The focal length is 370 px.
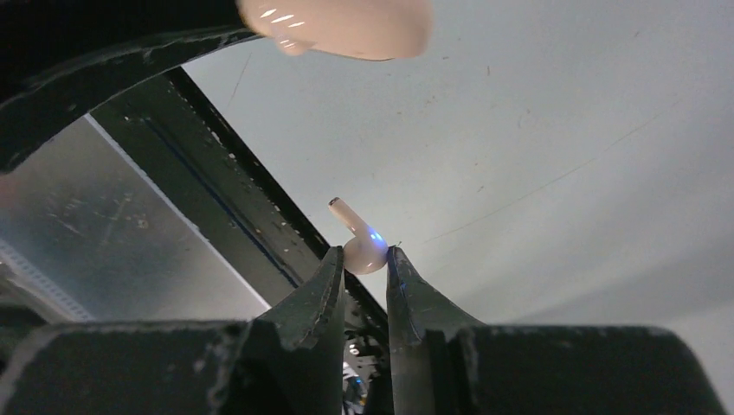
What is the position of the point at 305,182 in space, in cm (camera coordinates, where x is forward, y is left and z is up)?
(40.8, 7.1, 2.9)

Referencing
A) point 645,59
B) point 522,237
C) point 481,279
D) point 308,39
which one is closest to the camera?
point 308,39

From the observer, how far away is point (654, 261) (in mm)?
361

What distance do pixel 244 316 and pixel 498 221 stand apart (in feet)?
1.25

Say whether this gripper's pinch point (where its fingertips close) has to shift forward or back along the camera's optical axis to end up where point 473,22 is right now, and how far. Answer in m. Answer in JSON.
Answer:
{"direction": "forward", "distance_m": 0.147}

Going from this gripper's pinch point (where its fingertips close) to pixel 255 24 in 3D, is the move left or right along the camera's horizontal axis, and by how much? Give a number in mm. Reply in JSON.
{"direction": "left", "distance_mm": 35}

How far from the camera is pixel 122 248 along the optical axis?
1.725 ft

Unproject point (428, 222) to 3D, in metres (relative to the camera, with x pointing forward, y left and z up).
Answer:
(0.398, -0.062, -0.014)

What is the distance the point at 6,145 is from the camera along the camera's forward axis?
99 mm

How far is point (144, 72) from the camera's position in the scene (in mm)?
118

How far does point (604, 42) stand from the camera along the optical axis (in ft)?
0.93

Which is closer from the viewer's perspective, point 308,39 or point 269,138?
point 308,39

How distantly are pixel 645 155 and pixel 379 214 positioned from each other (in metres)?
0.25

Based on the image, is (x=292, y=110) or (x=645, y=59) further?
(x=292, y=110)

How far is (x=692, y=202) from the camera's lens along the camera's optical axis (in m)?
0.33

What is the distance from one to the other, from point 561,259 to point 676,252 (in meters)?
0.10

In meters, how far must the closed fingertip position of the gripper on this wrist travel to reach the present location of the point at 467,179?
0.24

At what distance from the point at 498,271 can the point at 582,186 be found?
12.4 centimetres

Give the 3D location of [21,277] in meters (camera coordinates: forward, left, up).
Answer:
(0.622, 0.589, -0.116)

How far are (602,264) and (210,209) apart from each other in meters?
0.44

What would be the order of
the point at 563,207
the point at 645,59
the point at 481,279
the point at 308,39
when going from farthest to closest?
the point at 481,279 > the point at 563,207 > the point at 645,59 > the point at 308,39

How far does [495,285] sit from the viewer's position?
0.42 meters

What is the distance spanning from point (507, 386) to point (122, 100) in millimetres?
484

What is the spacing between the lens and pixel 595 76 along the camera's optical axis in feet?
0.97

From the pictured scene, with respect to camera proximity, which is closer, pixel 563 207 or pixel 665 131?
pixel 665 131

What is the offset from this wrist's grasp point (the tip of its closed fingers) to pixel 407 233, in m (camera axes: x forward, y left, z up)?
(0.261, -0.041, -0.009)

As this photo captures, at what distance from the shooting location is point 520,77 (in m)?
0.31
